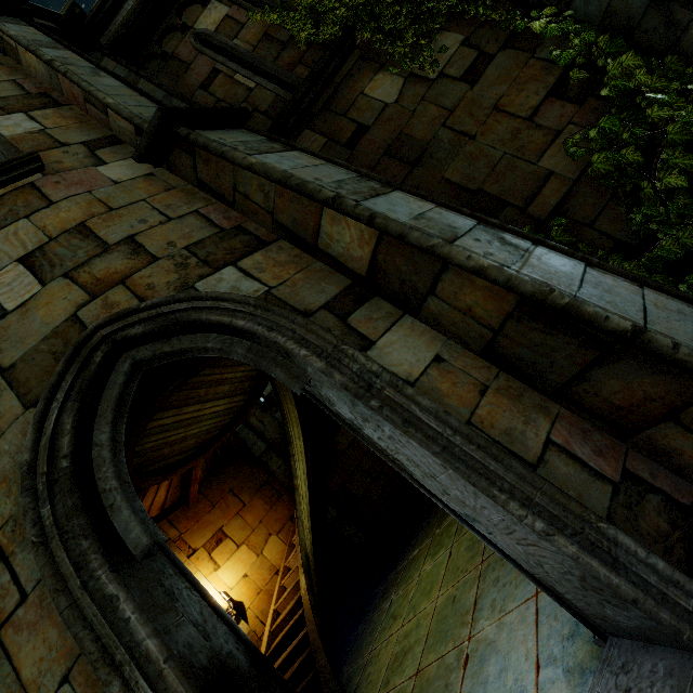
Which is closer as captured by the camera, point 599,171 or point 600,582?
point 600,582

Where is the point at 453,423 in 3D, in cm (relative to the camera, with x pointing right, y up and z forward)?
(64, -46, 207)

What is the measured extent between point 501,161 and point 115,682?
5.30 metres

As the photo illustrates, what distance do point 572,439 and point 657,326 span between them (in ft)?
2.70

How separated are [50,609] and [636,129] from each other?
19.4 feet

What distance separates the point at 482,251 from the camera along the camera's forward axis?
2.34 meters

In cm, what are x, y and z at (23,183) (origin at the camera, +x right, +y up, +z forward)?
(-306, 154, 328)

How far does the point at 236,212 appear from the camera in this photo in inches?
134

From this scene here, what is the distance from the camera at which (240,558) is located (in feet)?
30.6

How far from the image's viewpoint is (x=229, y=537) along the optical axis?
31.4ft

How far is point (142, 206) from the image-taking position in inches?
129

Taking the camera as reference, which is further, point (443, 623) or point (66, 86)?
point (443, 623)

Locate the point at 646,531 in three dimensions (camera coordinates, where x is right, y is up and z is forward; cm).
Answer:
(167, -102, 192)

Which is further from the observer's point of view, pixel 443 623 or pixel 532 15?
pixel 443 623

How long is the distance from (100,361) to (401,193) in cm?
265

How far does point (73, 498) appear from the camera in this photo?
1.94 m

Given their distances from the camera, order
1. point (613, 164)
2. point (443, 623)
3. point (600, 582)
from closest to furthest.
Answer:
point (600, 582)
point (613, 164)
point (443, 623)

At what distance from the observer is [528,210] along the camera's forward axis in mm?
3881

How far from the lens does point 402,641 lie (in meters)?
5.48

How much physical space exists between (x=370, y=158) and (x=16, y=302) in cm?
407

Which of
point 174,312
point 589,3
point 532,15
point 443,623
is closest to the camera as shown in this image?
point 174,312

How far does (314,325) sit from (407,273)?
803mm

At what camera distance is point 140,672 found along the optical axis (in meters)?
1.58
